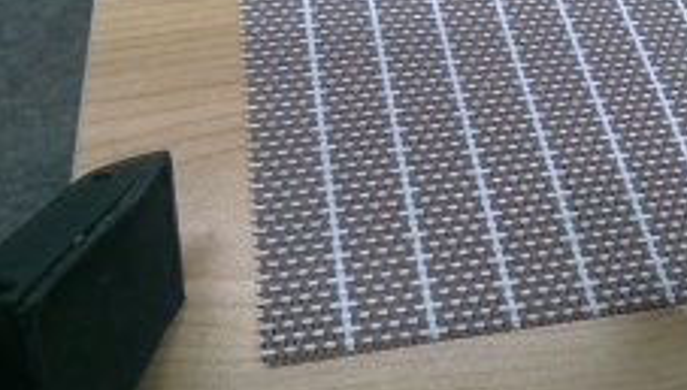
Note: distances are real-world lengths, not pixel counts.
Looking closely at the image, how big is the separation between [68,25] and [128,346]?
98.1cm

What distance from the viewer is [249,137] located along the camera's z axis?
0.116 metres

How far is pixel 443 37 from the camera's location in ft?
0.412

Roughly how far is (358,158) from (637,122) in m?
0.052

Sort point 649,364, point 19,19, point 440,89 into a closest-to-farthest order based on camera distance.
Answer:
point 649,364, point 440,89, point 19,19

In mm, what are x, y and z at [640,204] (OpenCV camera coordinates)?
(51, 2, 109)

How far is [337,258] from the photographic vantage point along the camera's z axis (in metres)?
0.106

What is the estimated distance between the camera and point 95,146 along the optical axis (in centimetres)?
11.5

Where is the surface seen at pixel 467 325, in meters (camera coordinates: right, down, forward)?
(0.019, 0.020, 0.101)

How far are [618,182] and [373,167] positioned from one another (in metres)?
0.043

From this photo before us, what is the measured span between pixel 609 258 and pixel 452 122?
0.036 metres

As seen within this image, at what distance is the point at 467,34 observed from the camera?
12.6cm

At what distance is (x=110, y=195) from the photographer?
7.9cm

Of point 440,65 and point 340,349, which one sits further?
point 440,65

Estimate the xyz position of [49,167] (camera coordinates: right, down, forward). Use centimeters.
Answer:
(-36.5, -3.5, 84.6)

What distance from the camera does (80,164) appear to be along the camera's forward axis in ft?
0.373

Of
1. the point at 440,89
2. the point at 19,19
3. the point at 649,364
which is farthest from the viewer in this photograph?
the point at 19,19

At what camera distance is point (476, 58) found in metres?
0.123

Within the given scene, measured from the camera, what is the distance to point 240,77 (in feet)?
0.398

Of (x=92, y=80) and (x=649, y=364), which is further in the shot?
(x=92, y=80)

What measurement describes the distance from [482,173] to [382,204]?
0.060 feet

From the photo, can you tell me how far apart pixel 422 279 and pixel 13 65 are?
95.4 centimetres
